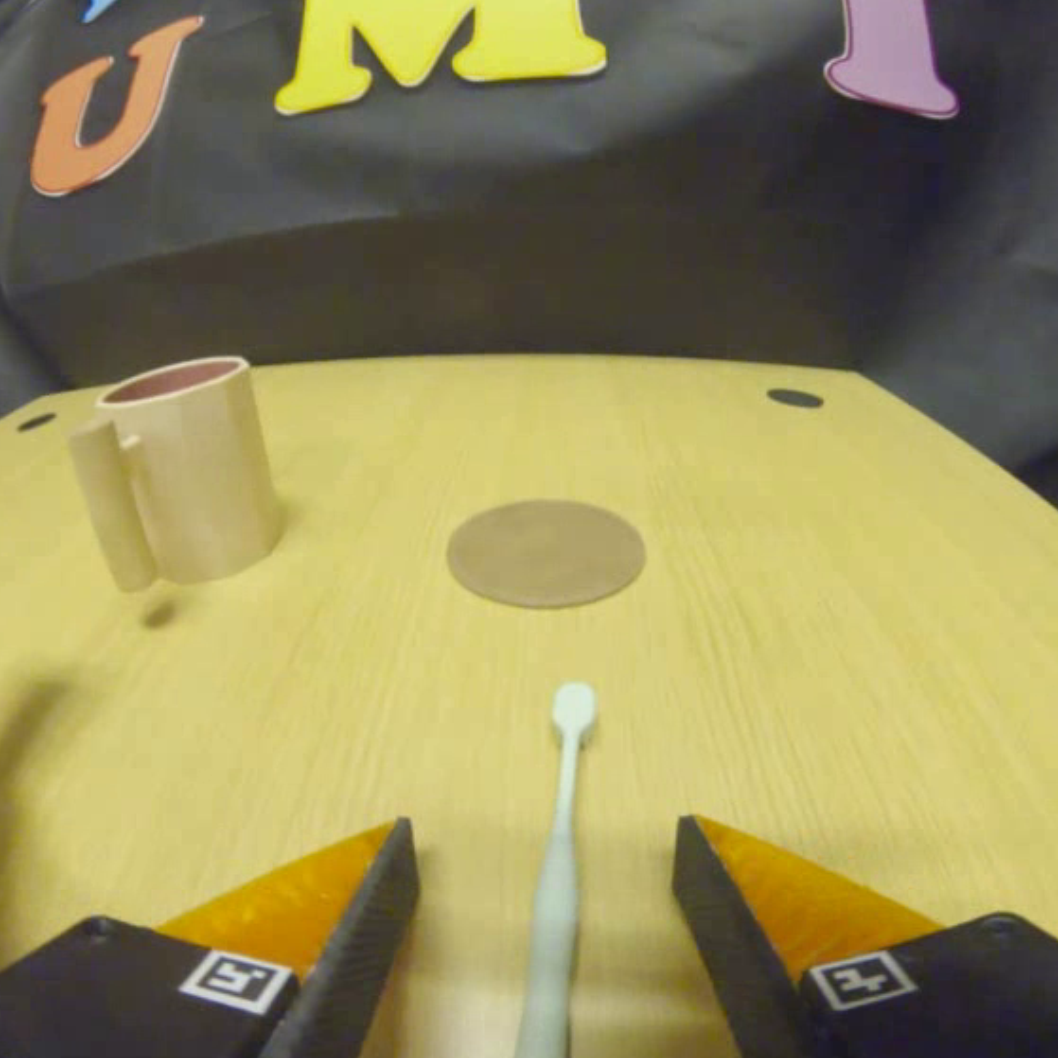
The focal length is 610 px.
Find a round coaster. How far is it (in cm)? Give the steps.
Pixel: (549, 553)
Edges: (447, 553), (644, 553)
Span in the image = 644 − 447 = 197 px
Actual span ≈ 8.8 cm
Depth = focal length × actual span / span in the image = 610 × 8.8 / 197 = 27.2 cm
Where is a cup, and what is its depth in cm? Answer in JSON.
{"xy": [171, 449], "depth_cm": 20.8}
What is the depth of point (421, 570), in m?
0.257
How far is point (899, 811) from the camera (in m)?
0.147
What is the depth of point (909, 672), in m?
0.199
